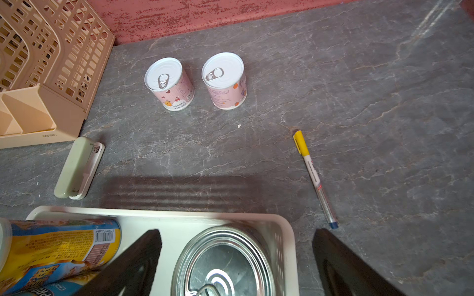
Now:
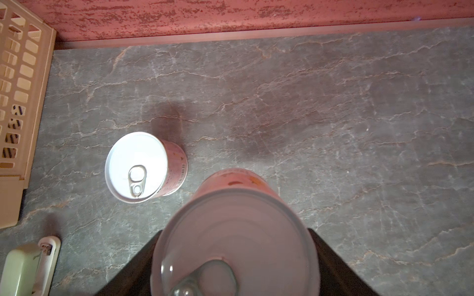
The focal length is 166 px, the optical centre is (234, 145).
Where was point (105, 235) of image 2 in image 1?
[136, 139]
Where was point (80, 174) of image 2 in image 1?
[122, 107]
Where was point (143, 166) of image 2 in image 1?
[167, 74]
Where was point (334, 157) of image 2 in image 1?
[291, 74]
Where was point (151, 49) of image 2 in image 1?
[173, 37]
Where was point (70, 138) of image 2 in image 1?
[118, 88]
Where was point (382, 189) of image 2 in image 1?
[326, 87]
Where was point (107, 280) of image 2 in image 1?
[135, 166]
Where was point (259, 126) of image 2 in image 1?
hidden
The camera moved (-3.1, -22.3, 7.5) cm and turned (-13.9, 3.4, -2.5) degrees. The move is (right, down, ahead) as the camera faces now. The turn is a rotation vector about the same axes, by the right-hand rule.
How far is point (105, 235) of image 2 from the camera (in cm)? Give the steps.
In image 1: (136, 139)
Lens distortion: small, but non-square pixels can throw off triangulation
Depth by eye ~ 24.1 cm
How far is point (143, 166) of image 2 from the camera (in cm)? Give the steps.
In image 1: (167, 74)
Lens distortion: small, but non-square pixels can throw off triangulation
Depth by eye ~ 18.9 cm
